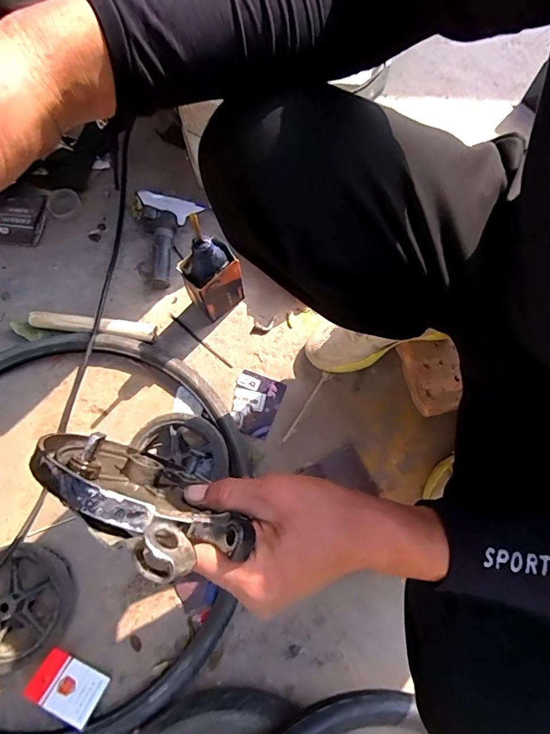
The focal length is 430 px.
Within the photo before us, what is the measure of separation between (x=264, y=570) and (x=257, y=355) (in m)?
0.527

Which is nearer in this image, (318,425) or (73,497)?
(73,497)

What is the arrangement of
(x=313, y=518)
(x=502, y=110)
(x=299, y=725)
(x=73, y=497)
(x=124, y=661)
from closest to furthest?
(x=73, y=497), (x=313, y=518), (x=299, y=725), (x=124, y=661), (x=502, y=110)

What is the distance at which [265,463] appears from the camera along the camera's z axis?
0.689 meters

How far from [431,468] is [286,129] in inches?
21.98

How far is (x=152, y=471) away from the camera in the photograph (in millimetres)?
277

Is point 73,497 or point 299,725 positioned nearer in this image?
point 73,497

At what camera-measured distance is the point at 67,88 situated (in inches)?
8.04

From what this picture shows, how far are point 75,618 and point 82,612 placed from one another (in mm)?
10

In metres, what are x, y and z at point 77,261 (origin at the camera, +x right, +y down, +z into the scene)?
(-0.371, -0.199, 0.805)

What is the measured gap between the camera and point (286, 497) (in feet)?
0.871

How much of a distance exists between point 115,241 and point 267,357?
36.2 centimetres

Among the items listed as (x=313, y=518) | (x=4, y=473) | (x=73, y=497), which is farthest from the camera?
(x=4, y=473)

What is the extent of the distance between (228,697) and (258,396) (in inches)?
16.34

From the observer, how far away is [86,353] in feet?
2.342

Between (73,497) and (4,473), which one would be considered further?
(4,473)

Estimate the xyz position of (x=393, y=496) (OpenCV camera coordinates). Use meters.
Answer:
(0.187, 0.203, 0.674)

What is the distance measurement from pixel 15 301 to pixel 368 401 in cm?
65.2

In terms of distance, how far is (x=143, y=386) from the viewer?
729 mm

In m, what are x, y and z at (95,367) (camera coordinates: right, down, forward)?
(-0.310, 0.000, 0.739)

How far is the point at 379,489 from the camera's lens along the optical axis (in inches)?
26.55

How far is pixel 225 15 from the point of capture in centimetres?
24.1

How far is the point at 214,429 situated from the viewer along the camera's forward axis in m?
0.680
